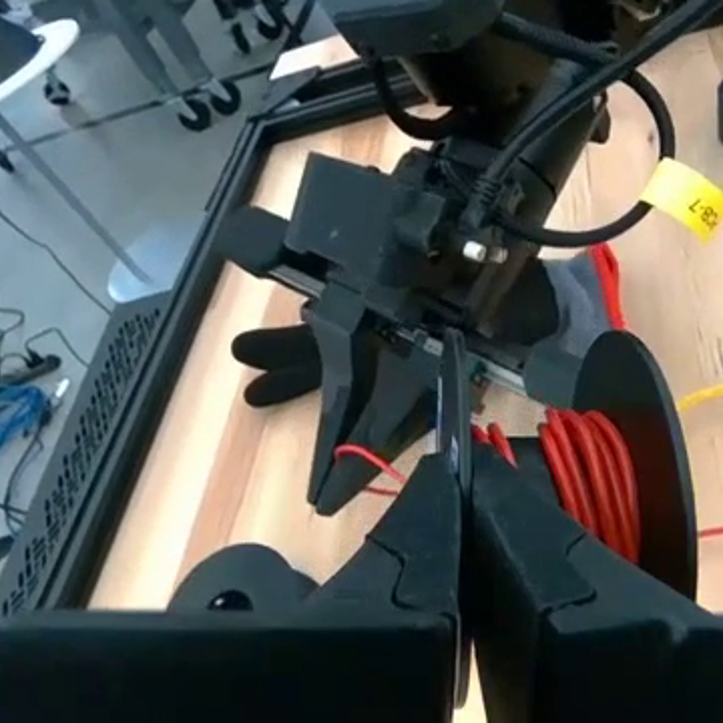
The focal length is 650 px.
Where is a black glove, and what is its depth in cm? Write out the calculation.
Location: (274, 350)
Endpoints: (269, 330), (287, 400)
Size in the image = sqrt((287 - 269)**2 + (400 - 330)**2) = 72 px
True size ~ 4.2 cm
Distance from the camera = focal length * true size / size in the image = 650 * 4.2 / 72 = 37.9 cm
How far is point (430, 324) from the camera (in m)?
0.250
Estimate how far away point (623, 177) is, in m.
0.400
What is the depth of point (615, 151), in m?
0.416
